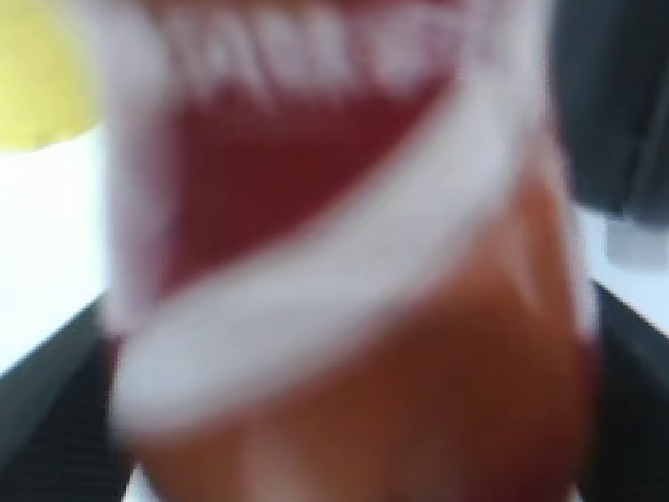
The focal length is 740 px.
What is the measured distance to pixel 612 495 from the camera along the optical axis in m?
0.08

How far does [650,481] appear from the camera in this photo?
0.07 metres

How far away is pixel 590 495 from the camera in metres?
0.09

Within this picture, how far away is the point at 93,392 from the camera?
0.09m

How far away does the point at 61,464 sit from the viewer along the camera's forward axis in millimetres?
79

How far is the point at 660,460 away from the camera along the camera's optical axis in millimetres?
74

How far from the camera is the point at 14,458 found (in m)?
0.08

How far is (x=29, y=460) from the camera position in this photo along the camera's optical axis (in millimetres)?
76

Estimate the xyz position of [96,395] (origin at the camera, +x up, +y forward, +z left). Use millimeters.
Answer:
(-16, 88, 27)

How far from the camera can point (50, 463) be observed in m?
0.08

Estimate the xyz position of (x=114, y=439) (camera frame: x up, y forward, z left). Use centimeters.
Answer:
(-2.2, 9.1, 2.6)
